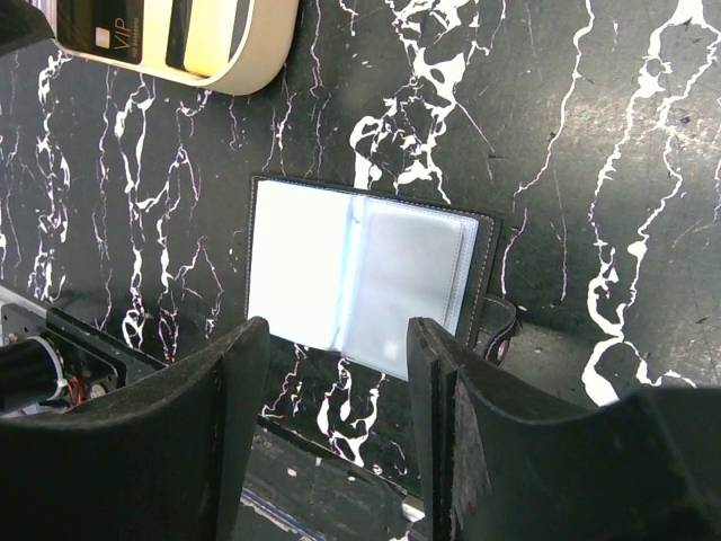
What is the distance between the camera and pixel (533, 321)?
22.2 cm, roughly.

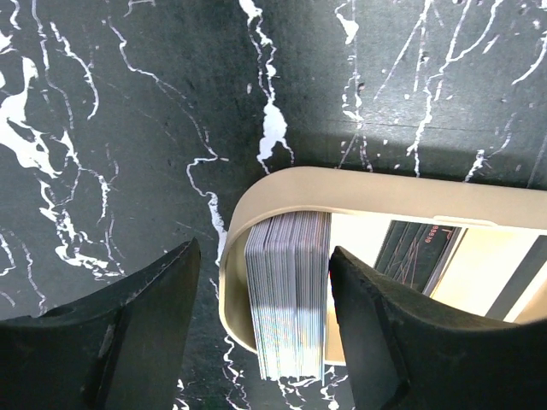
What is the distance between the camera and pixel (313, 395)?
28.4 cm, roughly.

